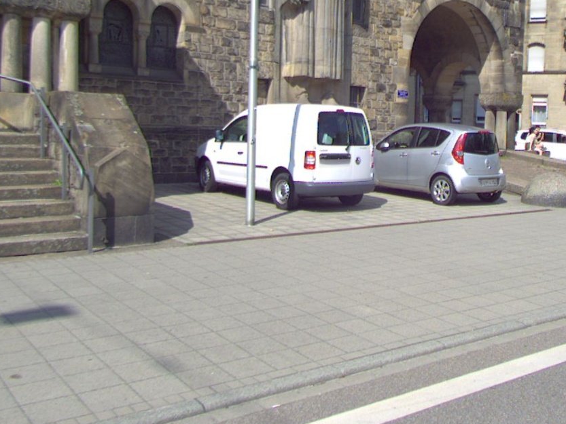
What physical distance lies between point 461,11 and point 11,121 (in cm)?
1569

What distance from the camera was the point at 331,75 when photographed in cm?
1700

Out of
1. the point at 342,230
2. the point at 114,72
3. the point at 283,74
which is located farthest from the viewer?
the point at 283,74

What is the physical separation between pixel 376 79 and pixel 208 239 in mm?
10803

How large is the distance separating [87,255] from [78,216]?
0.90m

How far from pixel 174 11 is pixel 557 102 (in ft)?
125

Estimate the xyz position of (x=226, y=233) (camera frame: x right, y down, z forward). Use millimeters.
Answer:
(-741, 273, 9399)

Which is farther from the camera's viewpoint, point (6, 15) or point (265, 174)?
point (265, 174)

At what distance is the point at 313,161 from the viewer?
11.4 meters

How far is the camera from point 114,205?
841cm

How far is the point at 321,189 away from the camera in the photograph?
11.4m

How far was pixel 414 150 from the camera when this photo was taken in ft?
45.2

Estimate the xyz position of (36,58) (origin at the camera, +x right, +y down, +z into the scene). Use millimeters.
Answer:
(-3626, -2214, 10288)

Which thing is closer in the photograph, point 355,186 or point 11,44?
point 11,44

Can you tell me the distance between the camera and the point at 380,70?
60.7 feet

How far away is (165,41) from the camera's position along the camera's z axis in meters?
15.5

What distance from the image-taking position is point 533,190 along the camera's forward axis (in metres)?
13.8

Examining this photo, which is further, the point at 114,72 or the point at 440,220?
the point at 114,72

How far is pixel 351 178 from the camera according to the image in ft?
38.7

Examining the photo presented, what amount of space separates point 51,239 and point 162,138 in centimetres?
735

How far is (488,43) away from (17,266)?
60.2 ft

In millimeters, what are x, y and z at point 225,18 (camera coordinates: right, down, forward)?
(-1341, -4383, 15732)

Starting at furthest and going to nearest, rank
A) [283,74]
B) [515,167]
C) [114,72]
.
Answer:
[515,167] > [283,74] > [114,72]
